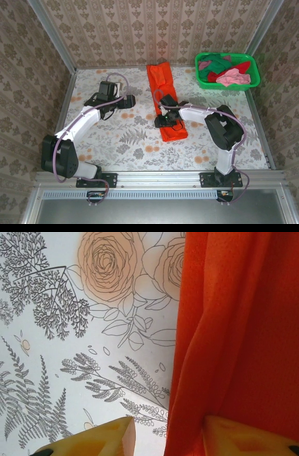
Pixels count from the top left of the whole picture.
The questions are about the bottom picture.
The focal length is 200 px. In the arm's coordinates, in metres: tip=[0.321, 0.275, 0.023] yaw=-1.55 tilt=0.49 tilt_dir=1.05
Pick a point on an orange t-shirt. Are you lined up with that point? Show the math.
Orange t-shirt: pixel (268, 328)
Spot straight below the gripper: (169, 425)
Error right in the picture ≈ 0.039 m
Error up in the picture ≈ 0.045 m
Picture right, in the arm's axes = (cos(yaw), sin(yaw)) = (cos(-1.55), sin(-1.55)) = (0.021, -1.000)
Picture up, in the arm's axes = (-sin(yaw), cos(yaw)) = (1.000, 0.021)
Move = error right × picture right + error up × picture up = 0.039 × (0.021, -1.000) + 0.045 × (1.000, 0.021) = (0.046, -0.038) m
Goal = tip + move = (0.321, 0.275) + (0.046, -0.038) = (0.367, 0.237) m
Distance to move = √(0.046² + (-0.038)²) = 0.060 m
Lined up (within 0.02 m)? 0.060 ≥ 0.02, so no
